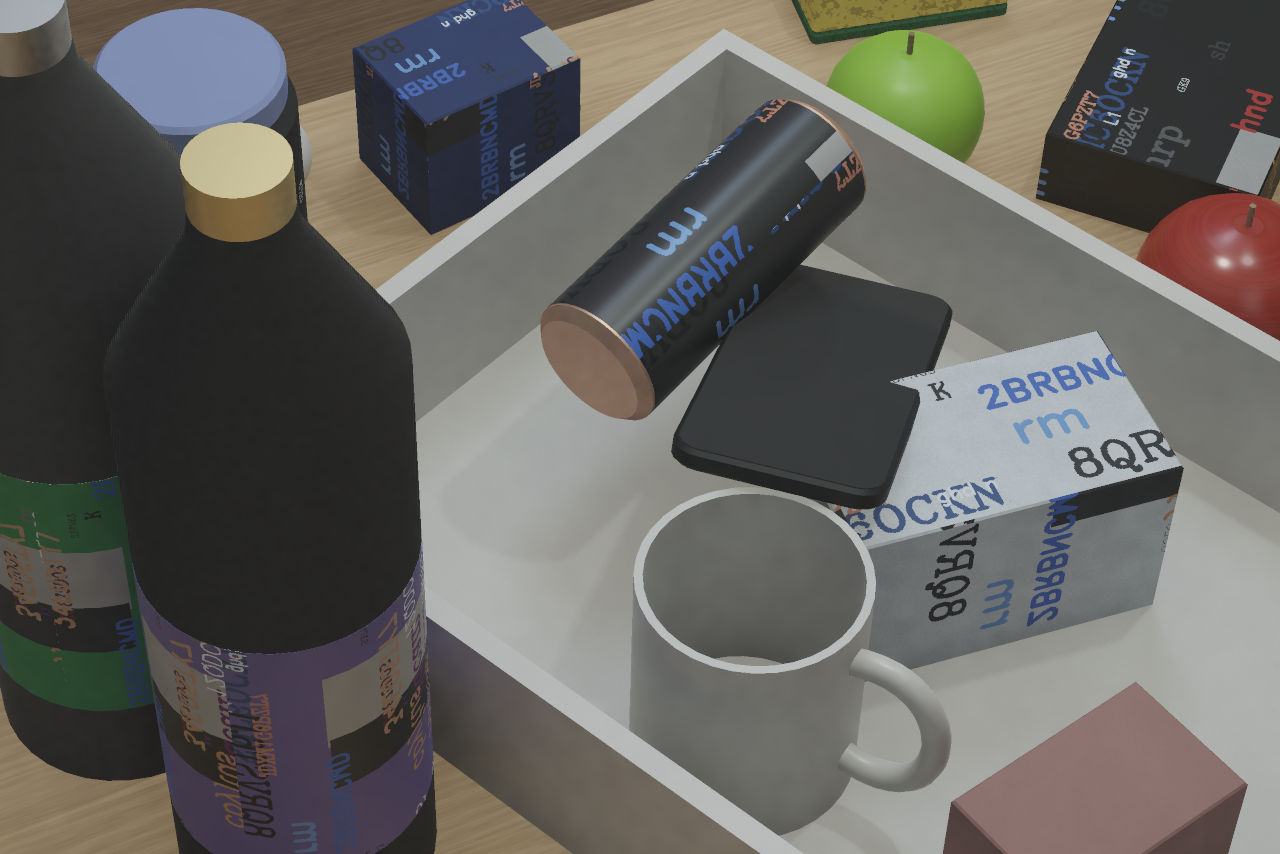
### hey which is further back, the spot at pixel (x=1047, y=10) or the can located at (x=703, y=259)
The spot at pixel (x=1047, y=10).

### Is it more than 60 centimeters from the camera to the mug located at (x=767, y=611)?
Yes.

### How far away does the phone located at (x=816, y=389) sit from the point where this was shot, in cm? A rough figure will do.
106 centimeters.

